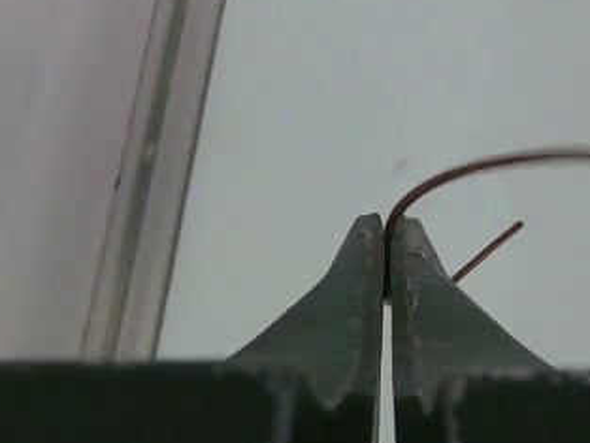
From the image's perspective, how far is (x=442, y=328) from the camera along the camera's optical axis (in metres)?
0.089

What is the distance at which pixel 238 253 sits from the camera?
37.6cm

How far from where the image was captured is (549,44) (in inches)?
13.90

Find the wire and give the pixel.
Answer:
(543, 159)

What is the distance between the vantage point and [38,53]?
36.2 centimetres

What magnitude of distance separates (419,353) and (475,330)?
0.034 ft

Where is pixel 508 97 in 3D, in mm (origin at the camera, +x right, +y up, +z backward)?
(107, 62, -356)

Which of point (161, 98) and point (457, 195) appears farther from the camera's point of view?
point (161, 98)

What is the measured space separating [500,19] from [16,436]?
361mm

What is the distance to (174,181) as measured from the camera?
388mm

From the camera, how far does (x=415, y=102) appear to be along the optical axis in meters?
0.364

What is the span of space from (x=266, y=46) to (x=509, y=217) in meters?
0.152

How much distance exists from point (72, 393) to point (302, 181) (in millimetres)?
337

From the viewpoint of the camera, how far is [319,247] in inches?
14.52

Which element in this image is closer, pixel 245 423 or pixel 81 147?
pixel 245 423

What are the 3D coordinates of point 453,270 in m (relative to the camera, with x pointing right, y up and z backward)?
(0.077, -0.024, -0.356)

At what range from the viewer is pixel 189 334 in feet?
1.241

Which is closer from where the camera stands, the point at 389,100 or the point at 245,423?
the point at 245,423
